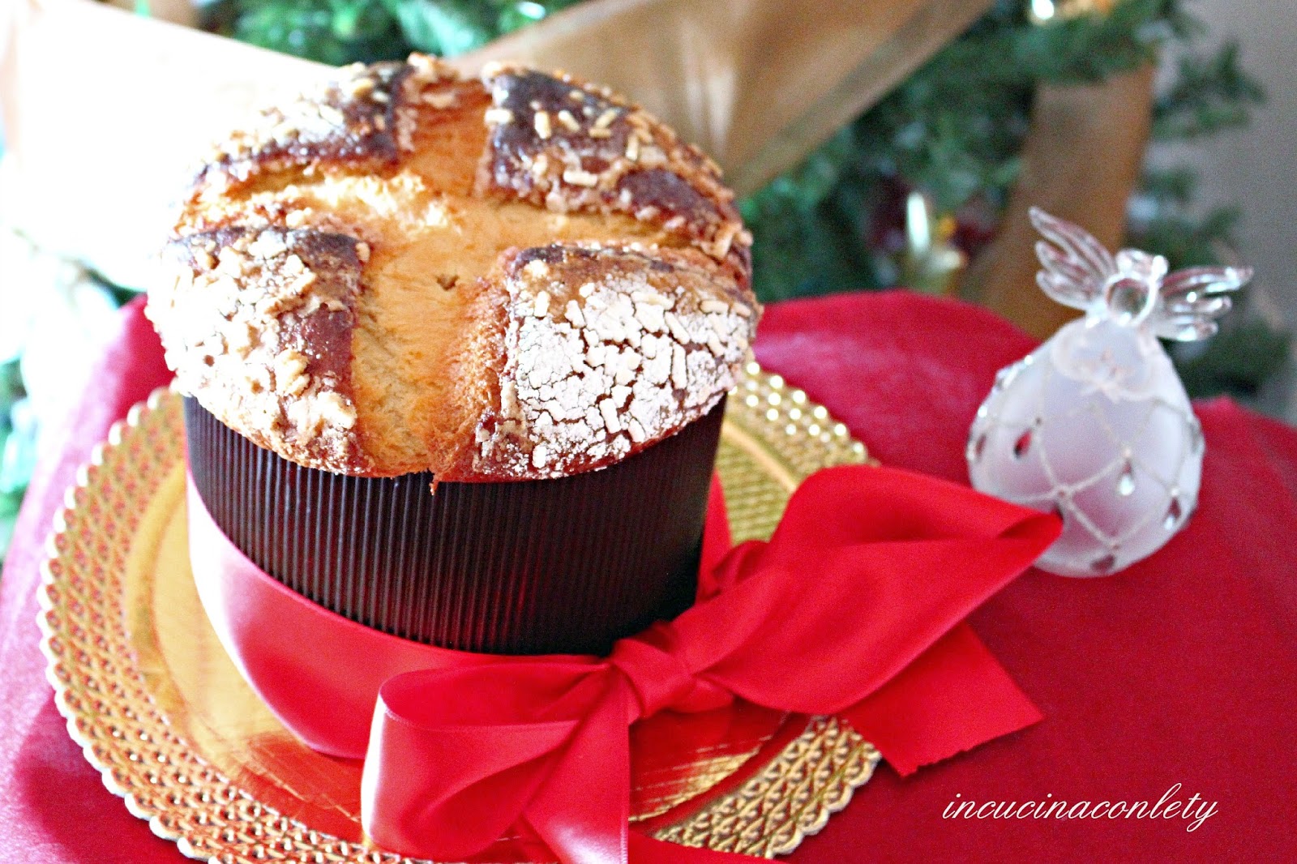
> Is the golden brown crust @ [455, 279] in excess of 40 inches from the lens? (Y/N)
N
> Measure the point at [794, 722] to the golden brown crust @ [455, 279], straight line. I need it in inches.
7.6
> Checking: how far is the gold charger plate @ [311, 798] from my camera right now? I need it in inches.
23.1
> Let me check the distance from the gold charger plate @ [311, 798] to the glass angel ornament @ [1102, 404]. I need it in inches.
12.5
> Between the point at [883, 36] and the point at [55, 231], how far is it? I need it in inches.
15.3
